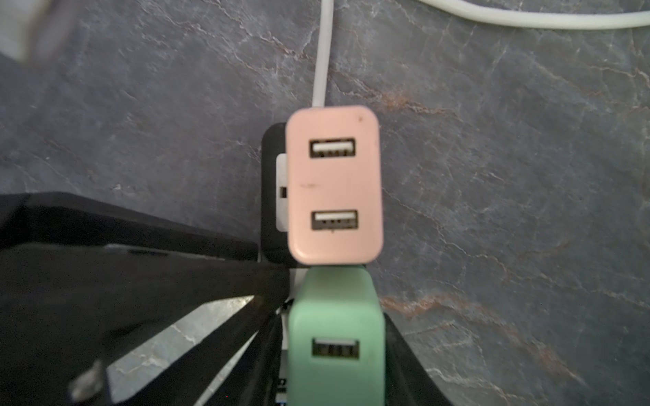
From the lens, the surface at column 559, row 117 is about 5.3 in away.
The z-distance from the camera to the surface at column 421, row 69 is 5.4 in.
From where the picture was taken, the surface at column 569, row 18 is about 5.1 in away.
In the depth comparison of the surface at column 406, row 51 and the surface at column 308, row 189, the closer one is the surface at column 308, row 189.
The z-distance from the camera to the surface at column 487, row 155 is 5.3 in.
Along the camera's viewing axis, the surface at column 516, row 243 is 5.3 in out.
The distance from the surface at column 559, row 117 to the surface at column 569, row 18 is 2.1 in.
